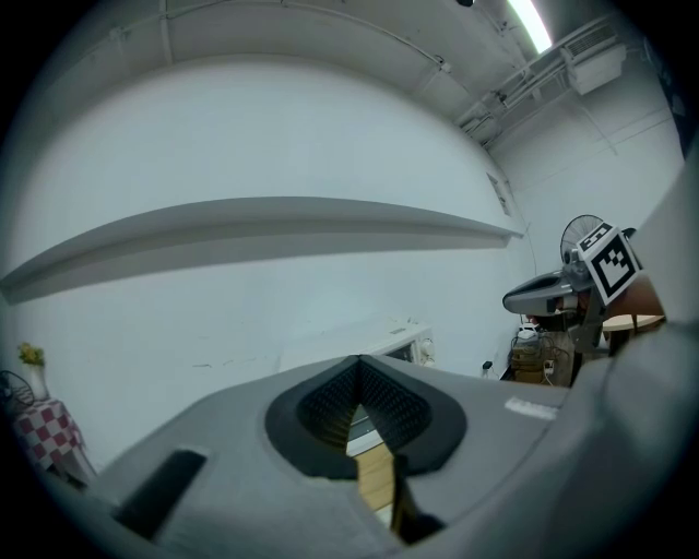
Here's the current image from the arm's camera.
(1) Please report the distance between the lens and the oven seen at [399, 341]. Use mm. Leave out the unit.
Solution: 418
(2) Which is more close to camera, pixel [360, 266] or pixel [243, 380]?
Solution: pixel [243, 380]
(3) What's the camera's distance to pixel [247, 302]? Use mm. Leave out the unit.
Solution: 525
